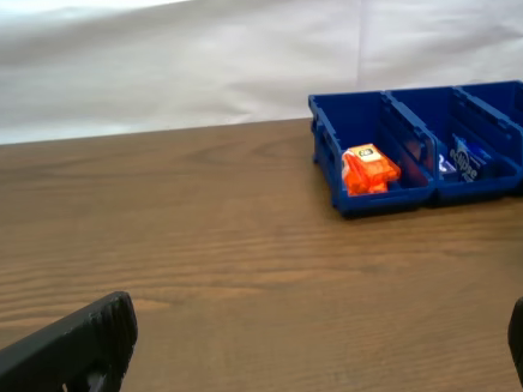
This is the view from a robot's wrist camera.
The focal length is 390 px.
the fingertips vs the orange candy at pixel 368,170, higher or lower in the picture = Lower
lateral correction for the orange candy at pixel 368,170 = Right: 3.8 cm
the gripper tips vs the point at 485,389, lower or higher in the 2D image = Higher
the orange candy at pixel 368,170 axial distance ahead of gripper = 30.1 cm
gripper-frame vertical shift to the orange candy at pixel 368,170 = Down: 10.3 cm
